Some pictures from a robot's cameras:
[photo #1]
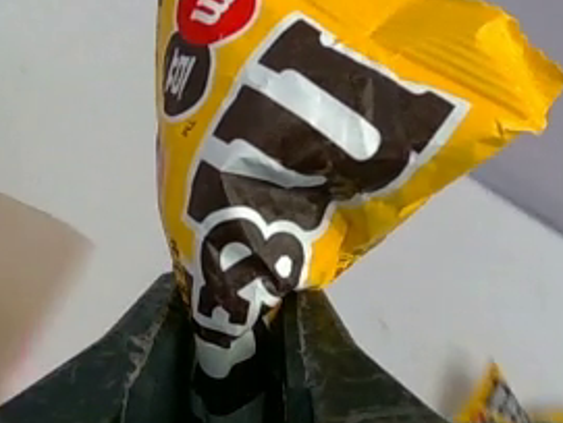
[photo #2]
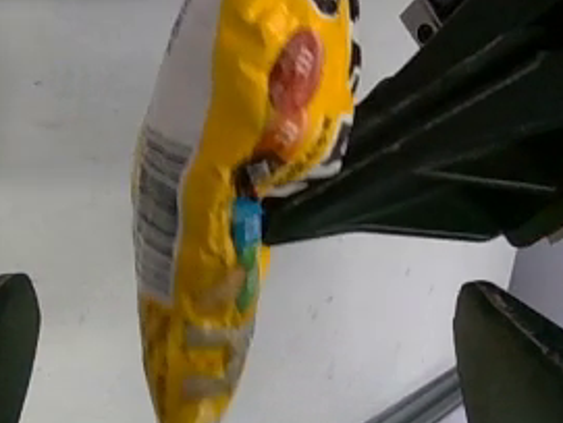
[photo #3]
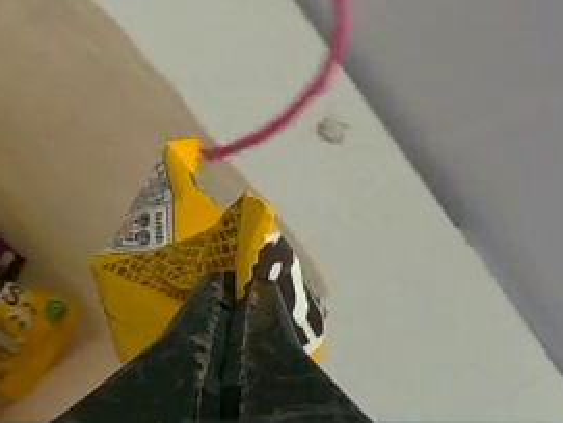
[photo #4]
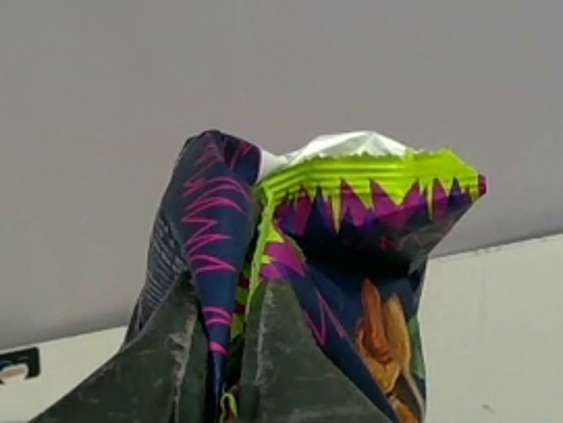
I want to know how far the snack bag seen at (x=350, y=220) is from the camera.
17.6 centimetres
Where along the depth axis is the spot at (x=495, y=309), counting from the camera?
81.3 centimetres
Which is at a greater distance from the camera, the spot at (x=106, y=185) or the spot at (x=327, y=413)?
The spot at (x=106, y=185)
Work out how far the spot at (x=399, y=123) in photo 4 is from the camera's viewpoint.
71.0 centimetres
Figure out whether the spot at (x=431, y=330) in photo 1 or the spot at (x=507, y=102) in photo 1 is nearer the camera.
The spot at (x=507, y=102) in photo 1
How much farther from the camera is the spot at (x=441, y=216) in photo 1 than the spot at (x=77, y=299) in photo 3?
25.8 centimetres
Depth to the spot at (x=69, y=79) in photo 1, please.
60.3 centimetres
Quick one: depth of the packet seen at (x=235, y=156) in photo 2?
14.1 centimetres
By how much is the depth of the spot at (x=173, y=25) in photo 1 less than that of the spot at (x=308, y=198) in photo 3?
51.6 centimetres
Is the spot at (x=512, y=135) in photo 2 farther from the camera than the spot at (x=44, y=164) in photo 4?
No
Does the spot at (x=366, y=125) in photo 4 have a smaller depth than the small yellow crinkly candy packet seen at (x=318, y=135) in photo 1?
No
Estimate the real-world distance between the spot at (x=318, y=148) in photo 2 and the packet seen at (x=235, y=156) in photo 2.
1.9 centimetres
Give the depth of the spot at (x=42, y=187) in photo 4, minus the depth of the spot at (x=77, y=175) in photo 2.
37.4 centimetres
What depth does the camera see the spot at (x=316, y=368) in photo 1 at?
9.8 centimetres
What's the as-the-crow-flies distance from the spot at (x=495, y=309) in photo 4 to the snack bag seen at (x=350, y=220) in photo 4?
67.4 centimetres
